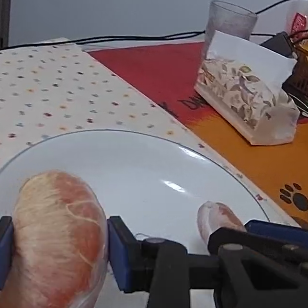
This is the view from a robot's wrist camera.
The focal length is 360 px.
how about the larger segment near (62, 247), is it farther than 20 cm from the camera
[1] No
[2] Yes
1
How far into the scene is the spot at pixel (138, 181), counting from the camera?
[1] 30 cm
[2] 12 cm
[3] 46 cm
[4] 19 cm
1
Distance of the spot at pixel (138, 181) relative to the larger segment near (62, 247)?
[1] 17 cm
[2] 4 cm
[3] 8 cm
[4] 2 cm
1
What depth does the camera see the tissue box near (244, 93) at?
[1] 27 cm
[2] 43 cm
2
Tell me which of the spot at pixel (133, 11) and the spot at pixel (93, 182) sits nearer to the lens.
[1] the spot at pixel (133, 11)
[2] the spot at pixel (93, 182)
2
Quick one: depth of the spot at pixel (118, 10)?
[1] 52 cm
[2] 111 cm
[3] 24 cm
2
